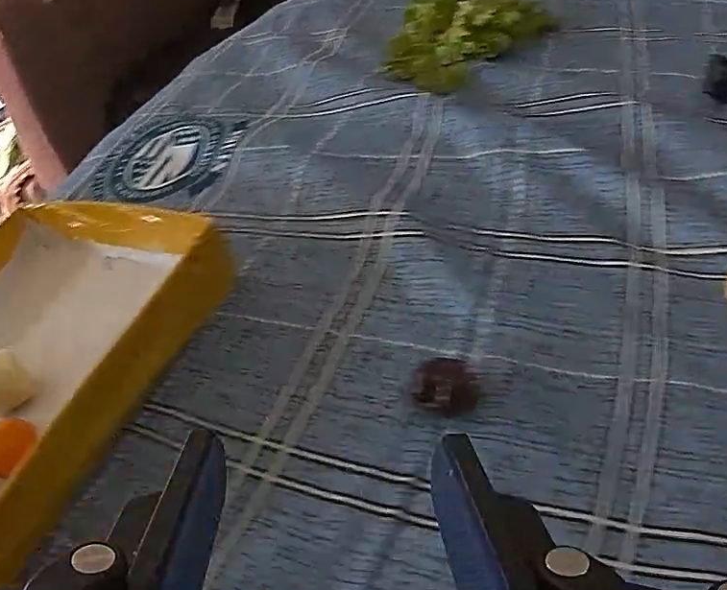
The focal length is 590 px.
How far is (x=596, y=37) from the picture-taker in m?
0.468

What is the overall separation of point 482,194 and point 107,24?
135.7 centimetres

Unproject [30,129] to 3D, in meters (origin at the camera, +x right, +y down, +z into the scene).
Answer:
(-0.837, -0.424, 1.280)

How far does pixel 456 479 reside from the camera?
3.93 inches

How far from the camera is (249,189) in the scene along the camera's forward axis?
1.368 feet

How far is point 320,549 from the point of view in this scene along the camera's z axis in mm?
217

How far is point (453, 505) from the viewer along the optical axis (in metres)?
0.098

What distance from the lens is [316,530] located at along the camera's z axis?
0.224 m

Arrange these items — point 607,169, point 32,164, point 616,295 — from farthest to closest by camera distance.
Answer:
point 32,164
point 607,169
point 616,295

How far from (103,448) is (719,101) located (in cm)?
45.7

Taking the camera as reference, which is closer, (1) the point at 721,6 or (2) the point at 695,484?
(2) the point at 695,484

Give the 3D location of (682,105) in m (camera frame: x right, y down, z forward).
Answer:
(0.230, -0.134, 0.363)

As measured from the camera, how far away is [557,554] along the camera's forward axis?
0.078 m

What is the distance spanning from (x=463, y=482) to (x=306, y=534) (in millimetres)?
147

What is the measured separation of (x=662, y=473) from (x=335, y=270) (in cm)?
20.4

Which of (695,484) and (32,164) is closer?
(695,484)

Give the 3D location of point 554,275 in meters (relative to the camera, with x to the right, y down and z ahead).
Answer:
(0.097, -0.010, 0.288)

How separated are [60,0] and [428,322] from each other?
1.372 metres

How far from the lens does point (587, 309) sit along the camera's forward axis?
0.880ft

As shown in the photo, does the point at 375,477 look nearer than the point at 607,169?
Yes

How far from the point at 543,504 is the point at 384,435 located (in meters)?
0.075

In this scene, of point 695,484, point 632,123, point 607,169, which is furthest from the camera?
point 632,123

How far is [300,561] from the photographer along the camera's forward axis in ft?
0.705
